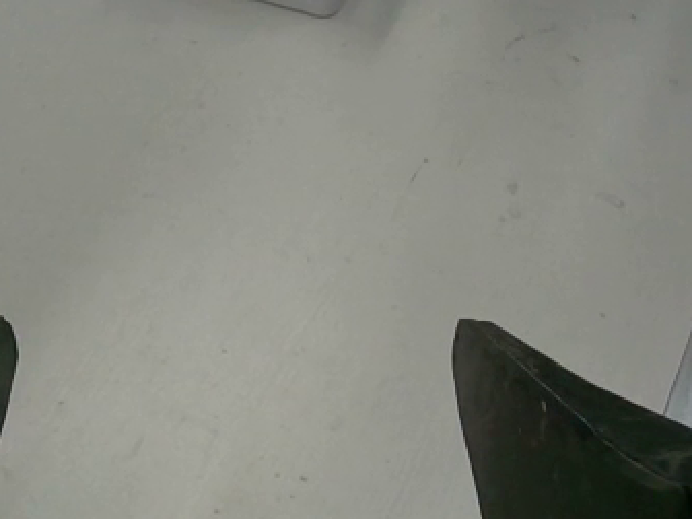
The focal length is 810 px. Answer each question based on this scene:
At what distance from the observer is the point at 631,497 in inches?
3.22

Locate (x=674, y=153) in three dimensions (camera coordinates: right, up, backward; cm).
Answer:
(17.9, 5.8, -46.2)

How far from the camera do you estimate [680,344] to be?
411 millimetres

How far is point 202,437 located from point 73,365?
0.075 metres

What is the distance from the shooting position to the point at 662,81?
1.591 feet

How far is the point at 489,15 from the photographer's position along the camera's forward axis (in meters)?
0.502

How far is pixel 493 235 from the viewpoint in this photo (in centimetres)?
43.3

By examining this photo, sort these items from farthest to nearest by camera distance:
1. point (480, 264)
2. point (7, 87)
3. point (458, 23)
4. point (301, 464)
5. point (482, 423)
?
point (458, 23) > point (7, 87) > point (480, 264) > point (301, 464) > point (482, 423)

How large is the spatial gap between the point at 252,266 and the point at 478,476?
0.949ft

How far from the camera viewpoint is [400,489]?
1.217 ft

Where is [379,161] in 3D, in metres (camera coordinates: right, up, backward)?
(0.018, 0.054, -0.450)

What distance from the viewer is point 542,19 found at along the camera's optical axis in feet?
1.648

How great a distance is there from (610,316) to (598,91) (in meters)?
0.140

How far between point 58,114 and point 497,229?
0.255 m

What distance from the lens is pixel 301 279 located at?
41.5 centimetres

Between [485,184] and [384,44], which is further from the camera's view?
[384,44]

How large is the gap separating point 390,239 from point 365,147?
0.059 metres

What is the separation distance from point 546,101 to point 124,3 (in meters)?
0.264

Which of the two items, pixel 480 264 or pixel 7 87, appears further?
pixel 7 87

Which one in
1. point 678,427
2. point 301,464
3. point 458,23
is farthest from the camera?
point 458,23

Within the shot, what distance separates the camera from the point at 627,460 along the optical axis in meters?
0.085

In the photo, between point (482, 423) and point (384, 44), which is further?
point (384, 44)

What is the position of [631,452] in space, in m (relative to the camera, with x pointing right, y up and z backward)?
(0.030, -0.020, -0.088)
